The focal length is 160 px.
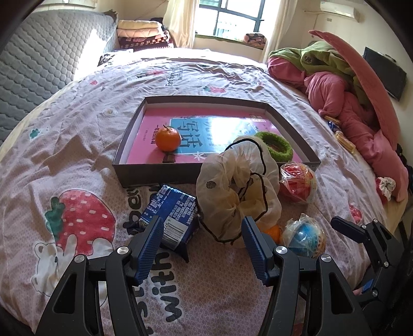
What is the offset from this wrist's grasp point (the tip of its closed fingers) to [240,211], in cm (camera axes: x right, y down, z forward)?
(3.3, -0.4, 0.8)

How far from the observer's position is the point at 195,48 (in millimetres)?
2001

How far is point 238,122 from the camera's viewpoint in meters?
0.32

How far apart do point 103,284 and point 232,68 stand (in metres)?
0.95

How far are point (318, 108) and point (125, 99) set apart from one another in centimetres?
76.9

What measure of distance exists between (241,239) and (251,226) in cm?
3.0

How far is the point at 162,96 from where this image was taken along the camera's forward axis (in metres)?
0.32

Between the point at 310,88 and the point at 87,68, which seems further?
the point at 87,68

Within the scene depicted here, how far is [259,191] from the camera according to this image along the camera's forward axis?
5.67 inches

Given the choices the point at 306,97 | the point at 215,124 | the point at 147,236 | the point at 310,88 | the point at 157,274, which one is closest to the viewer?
the point at 147,236

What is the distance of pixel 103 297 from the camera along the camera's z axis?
95 millimetres

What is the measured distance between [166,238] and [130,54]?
4.257 feet

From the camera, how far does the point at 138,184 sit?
0.18 m

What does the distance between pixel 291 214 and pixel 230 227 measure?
0.10 meters

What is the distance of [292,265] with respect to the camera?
2.44 inches

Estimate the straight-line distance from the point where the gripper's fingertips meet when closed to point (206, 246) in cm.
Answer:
4.2

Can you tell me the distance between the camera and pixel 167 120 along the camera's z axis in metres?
0.29

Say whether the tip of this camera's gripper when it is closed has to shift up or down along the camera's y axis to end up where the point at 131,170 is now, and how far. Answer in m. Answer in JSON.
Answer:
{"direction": "up", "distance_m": 0.042}

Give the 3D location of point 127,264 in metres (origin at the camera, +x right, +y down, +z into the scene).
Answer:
(-0.039, 0.044, 0.066)

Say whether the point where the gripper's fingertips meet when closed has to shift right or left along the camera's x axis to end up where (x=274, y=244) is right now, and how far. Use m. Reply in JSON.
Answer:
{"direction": "right", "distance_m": 0.042}

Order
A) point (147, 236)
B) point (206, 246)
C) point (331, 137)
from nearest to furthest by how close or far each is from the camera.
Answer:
point (147, 236) → point (206, 246) → point (331, 137)

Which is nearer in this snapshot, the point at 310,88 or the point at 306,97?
the point at 310,88

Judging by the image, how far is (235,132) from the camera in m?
0.28

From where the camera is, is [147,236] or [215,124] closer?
[147,236]

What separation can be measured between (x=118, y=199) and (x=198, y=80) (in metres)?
0.49

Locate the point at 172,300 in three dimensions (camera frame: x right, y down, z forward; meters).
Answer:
(-0.028, 0.111, 0.109)

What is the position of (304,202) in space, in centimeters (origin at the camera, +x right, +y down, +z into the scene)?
(12.5, 3.2, 16.8)
